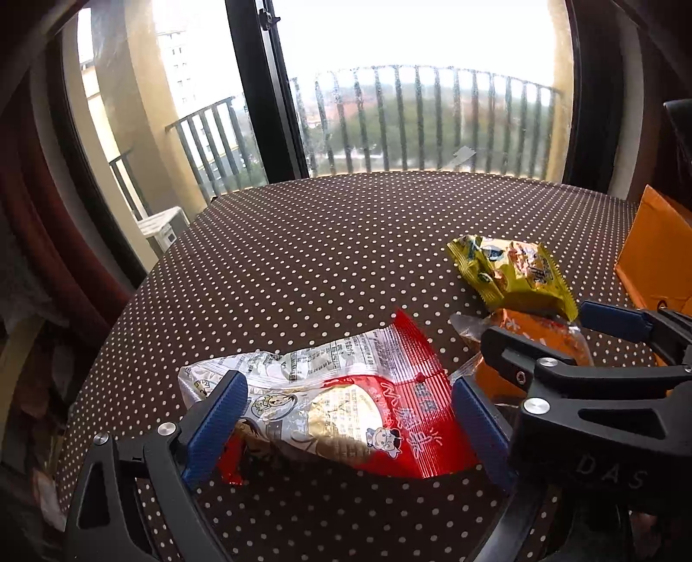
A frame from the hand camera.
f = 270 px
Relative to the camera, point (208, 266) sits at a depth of 288 mm.
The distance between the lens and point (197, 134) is 1568 mm.
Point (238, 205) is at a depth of 400 mm.
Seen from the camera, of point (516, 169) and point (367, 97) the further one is point (516, 169).
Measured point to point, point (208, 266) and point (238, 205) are 163 mm apart.
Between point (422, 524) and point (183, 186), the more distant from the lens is point (183, 186).
